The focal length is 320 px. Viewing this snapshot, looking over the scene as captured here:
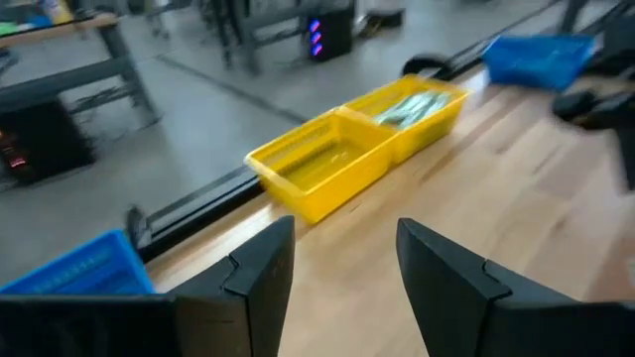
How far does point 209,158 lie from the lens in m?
2.177

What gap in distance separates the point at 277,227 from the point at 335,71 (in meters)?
3.397

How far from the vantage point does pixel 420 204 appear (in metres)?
0.364

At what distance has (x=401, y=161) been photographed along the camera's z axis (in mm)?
426

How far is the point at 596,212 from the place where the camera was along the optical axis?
1.063 ft

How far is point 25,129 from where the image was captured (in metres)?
1.959

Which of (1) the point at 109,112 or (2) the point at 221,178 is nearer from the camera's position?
(2) the point at 221,178

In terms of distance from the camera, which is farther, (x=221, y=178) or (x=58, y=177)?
(x=58, y=177)

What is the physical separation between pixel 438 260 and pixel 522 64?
0.615m

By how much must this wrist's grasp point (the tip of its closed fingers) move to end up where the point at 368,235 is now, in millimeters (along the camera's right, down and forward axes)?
(41, 37, 225)

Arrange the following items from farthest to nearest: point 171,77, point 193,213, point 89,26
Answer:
1. point 171,77
2. point 89,26
3. point 193,213

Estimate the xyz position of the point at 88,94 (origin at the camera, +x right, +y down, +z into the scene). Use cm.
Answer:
(-183.1, -69.2, 252.8)

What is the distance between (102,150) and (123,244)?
261.2cm

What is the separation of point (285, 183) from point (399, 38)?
4263 mm

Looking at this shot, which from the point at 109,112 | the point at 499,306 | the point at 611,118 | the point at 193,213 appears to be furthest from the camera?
the point at 109,112

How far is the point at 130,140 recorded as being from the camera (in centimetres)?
251.7

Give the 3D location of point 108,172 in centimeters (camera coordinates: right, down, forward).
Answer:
(-142.8, -6.6, 216.1)

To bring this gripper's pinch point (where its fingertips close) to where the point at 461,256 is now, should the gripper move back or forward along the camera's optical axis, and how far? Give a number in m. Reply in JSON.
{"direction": "back", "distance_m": 0.033}

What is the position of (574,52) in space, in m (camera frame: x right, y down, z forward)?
(0.453, -0.230, 0.564)

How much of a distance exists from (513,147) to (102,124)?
10.009ft

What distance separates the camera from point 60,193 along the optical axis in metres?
2.006

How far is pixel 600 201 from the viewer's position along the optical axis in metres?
0.336

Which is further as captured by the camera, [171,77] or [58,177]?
[171,77]

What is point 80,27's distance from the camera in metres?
2.137

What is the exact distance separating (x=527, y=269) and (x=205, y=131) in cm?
251.1

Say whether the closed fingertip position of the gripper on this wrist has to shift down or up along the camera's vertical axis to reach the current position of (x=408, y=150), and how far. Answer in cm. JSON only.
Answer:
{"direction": "up", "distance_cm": 6.0}

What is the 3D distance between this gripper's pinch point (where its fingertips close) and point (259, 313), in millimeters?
51
